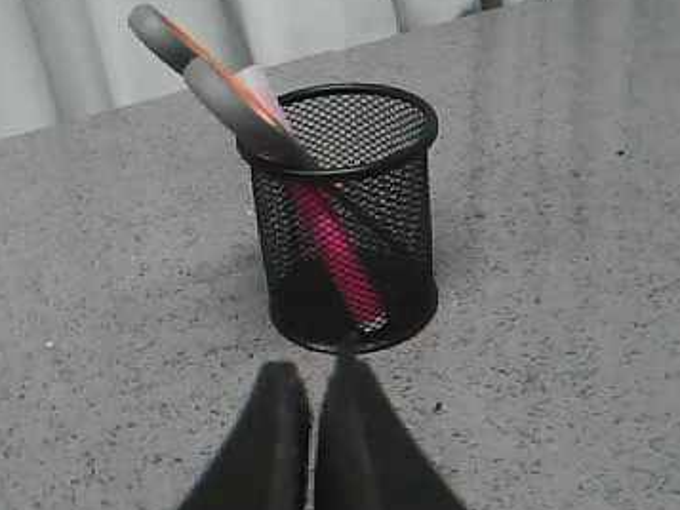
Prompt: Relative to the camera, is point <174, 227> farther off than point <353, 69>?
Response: no

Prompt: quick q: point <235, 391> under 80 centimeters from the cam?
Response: yes

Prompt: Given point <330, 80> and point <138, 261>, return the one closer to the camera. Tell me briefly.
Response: Point <138, 261>, I think.

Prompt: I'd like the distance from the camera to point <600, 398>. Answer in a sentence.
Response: It's roughly 39.0 centimeters from the lens.

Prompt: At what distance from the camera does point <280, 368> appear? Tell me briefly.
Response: 11.1 centimeters or so.

